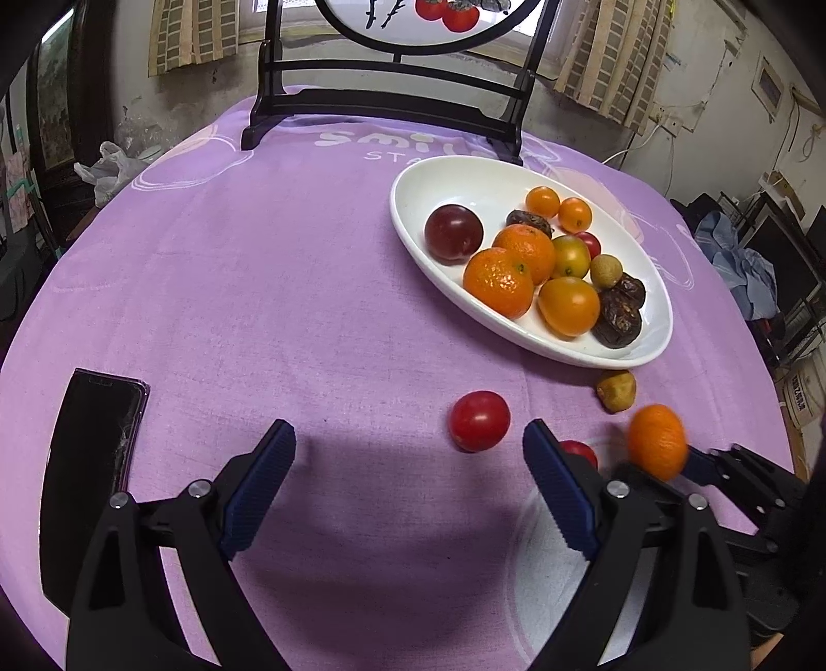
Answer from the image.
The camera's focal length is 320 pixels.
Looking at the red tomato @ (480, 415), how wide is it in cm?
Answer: 3.0 cm
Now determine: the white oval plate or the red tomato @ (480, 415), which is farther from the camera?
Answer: the white oval plate
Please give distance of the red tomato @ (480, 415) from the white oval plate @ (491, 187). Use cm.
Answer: 24.8 cm
